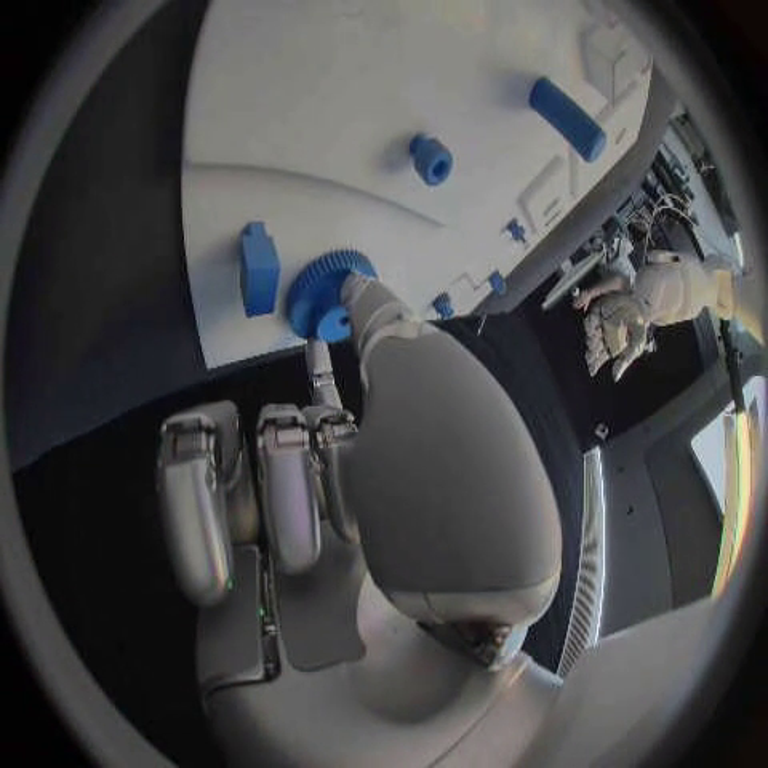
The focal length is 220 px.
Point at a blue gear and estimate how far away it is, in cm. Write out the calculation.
Position in the image: (312, 304)
Edges: (308, 336), (347, 250)
Apparent size = √((347 − 308)² + (336 − 250)²) = 94 px
True size ≈ 5.5 cm
Depth = focal length × true size / apparent size = 220 × 5.5 / 94 = 12.9 cm
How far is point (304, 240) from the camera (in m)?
0.094
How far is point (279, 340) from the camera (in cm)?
15.1
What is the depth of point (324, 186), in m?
0.076
